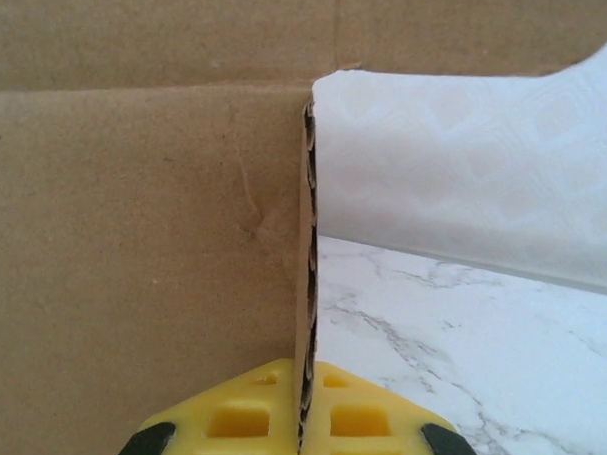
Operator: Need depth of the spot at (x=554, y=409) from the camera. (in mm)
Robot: 233
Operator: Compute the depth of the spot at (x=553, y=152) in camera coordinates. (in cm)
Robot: 26.6
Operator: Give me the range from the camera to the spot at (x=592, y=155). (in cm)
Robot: 26.0
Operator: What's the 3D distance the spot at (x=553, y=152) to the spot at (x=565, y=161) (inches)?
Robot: 0.4
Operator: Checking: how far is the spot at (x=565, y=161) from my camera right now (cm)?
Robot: 26.7
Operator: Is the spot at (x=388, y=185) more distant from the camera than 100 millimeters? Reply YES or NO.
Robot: YES.
